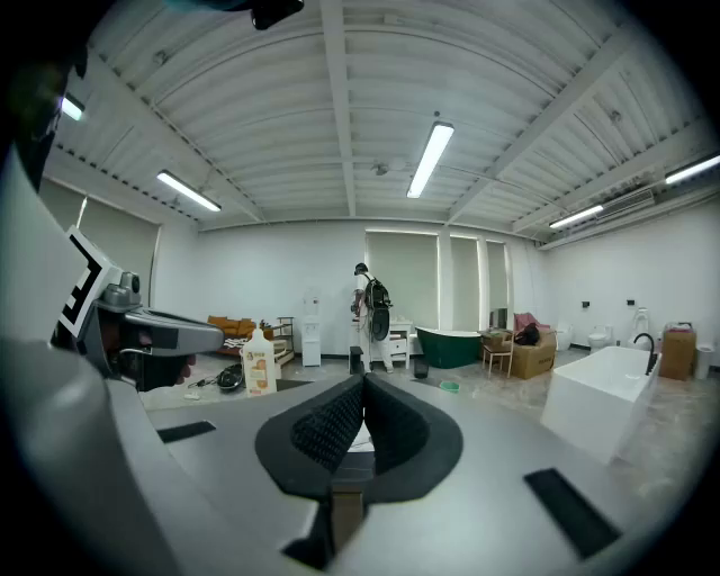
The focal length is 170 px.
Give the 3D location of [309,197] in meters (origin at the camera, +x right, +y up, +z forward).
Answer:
(-1.043, 1.751, 2.827)

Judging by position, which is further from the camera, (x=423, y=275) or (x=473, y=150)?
(x=423, y=275)

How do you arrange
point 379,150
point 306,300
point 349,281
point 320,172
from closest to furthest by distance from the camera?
1. point 379,150
2. point 320,172
3. point 306,300
4. point 349,281

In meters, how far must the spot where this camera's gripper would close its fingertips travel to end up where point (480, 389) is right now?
2.628

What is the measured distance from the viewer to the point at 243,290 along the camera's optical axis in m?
3.193

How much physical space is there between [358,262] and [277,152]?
2296 millimetres

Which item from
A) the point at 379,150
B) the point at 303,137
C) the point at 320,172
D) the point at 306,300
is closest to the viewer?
the point at 303,137

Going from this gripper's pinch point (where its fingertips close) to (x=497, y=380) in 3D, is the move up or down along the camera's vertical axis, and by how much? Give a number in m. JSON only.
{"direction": "down", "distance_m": 1.255}

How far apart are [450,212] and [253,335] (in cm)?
382.8

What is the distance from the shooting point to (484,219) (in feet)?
10.706

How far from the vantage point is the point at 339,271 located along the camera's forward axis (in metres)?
3.330

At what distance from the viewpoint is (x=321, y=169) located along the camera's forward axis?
6.939 ft

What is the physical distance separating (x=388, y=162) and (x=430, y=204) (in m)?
1.709

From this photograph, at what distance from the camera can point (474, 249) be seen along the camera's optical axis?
11.595ft

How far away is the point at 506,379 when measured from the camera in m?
1.952

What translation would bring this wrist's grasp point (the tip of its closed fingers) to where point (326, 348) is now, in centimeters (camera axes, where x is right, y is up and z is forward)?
(-76.7, -104.5, 308.8)

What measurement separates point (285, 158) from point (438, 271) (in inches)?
134.02

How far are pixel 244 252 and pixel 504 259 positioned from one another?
609.1 cm

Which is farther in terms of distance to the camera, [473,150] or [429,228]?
[429,228]

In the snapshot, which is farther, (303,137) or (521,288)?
(521,288)

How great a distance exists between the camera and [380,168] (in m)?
1.702

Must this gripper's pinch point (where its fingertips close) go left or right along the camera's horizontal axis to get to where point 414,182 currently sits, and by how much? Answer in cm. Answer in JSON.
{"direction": "right", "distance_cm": 63.6}

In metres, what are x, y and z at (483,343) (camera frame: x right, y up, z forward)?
(2.160, -0.955, 2.730)

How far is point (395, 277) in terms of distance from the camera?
3.452 metres

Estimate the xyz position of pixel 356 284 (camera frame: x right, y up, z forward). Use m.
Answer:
(-0.202, 0.157, 3.322)

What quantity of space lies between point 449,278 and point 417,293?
76.6 cm

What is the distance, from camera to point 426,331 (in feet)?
9.304
